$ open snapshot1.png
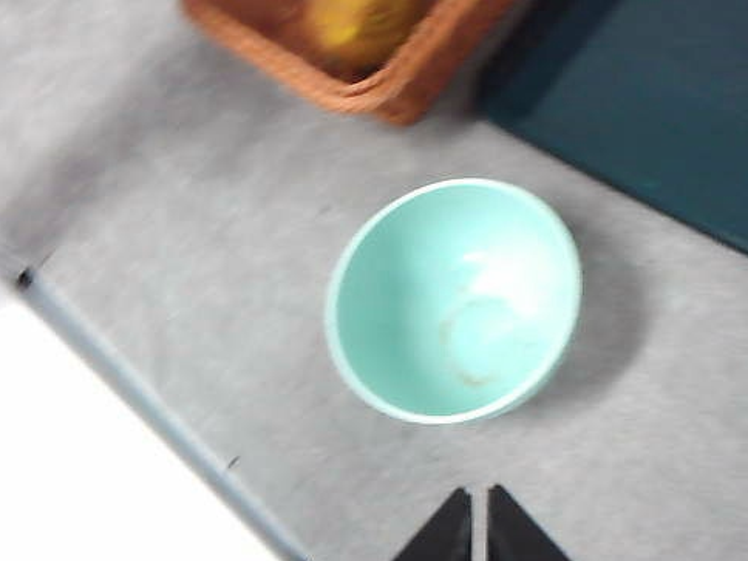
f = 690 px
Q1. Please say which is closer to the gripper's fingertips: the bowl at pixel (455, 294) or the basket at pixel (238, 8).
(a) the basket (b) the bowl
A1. (b) the bowl

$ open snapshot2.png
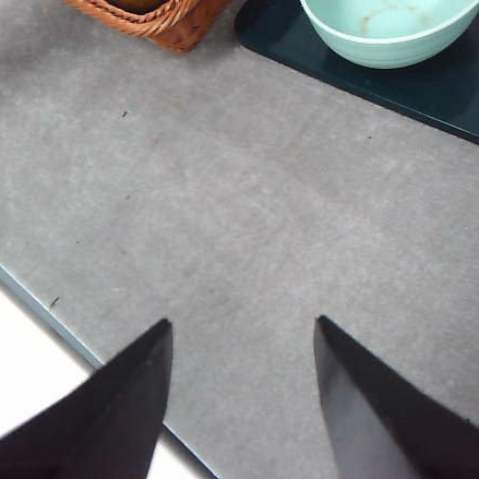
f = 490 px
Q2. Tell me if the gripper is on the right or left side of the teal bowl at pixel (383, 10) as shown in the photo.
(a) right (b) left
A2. (b) left

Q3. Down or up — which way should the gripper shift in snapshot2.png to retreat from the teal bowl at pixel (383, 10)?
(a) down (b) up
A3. (a) down

